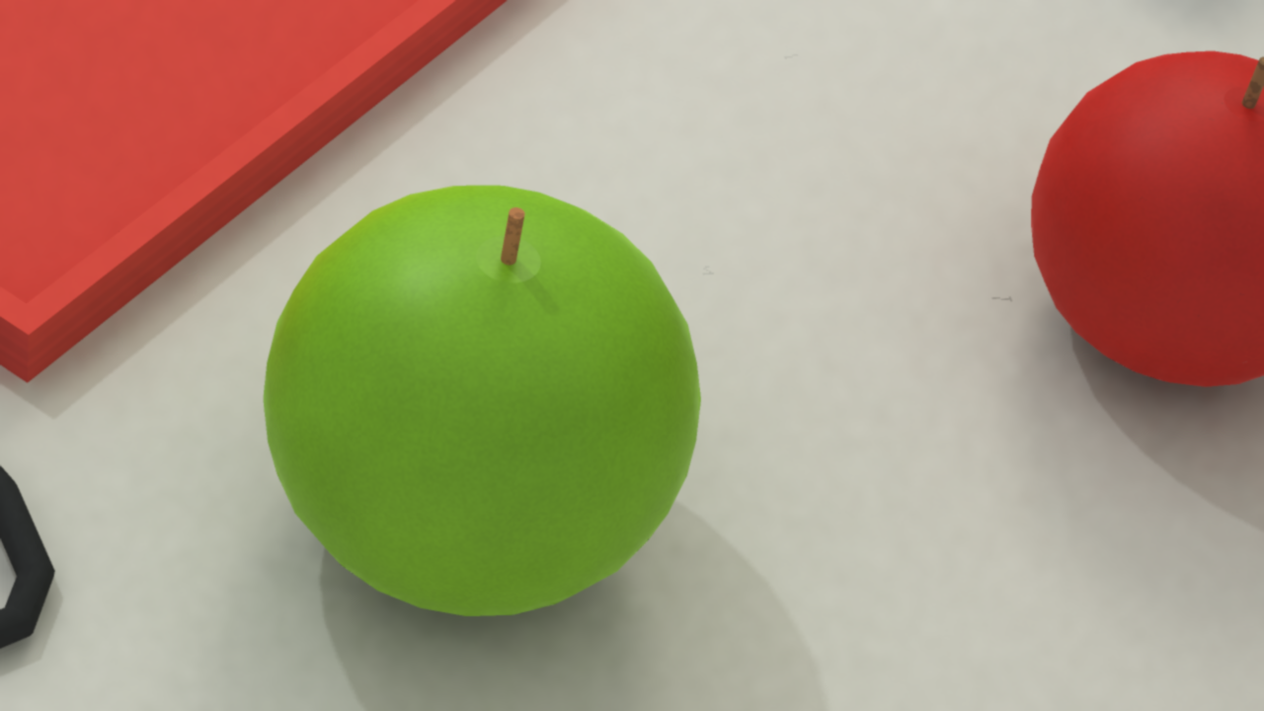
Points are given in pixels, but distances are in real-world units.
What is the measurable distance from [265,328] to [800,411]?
0.098 metres

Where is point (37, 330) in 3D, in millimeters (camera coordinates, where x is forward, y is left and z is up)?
(527, 102, 4)

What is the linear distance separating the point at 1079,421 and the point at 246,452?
6.05 inches

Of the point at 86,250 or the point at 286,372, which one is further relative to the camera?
the point at 86,250

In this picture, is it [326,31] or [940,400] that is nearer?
[940,400]

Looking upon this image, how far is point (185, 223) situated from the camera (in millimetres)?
554

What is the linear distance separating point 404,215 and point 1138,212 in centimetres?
13.5

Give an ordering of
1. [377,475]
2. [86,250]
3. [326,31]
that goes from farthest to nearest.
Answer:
1. [326,31]
2. [86,250]
3. [377,475]

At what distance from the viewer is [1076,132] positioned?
557 millimetres

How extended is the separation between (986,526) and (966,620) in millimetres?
22

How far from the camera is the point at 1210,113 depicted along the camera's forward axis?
1.789 ft

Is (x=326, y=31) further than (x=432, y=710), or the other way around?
(x=326, y=31)

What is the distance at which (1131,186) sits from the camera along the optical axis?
21.37 inches

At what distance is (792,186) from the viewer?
1.967 ft

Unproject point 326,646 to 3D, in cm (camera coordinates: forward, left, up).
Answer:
(50.6, 5.0, -4.8)

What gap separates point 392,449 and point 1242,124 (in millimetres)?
170

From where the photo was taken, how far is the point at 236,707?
495 millimetres

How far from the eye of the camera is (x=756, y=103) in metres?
0.614

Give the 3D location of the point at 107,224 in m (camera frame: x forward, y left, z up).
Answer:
(0.559, 0.095, 0.024)

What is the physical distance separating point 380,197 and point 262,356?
4.8 cm

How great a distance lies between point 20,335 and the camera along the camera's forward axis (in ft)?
1.730

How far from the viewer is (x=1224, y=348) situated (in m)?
0.549

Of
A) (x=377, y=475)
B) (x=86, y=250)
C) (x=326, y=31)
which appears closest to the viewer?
(x=377, y=475)
